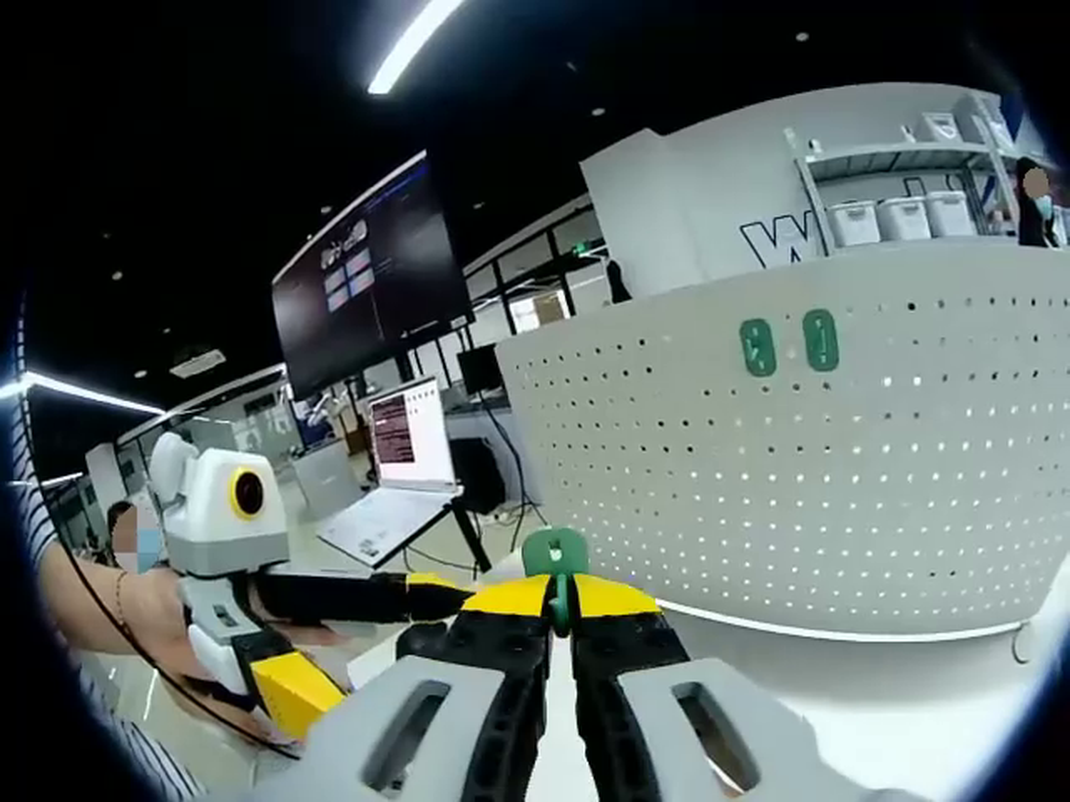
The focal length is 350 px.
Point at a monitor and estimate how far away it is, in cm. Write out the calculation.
Location: (480, 371)
Endpoints: (475, 350), (485, 390)
Size in the image = sqrt((485 - 475)**2 + (390 - 350)**2) = 41 px
True size ~ 35.4 cm
Depth = focal length * true size / size in the image = 350 * 35.4 / 41 = 302.2 cm
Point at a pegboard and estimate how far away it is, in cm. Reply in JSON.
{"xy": [841, 466], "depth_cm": 21.0}
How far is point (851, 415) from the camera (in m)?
0.20
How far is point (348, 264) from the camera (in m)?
0.59
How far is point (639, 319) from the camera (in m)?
0.30
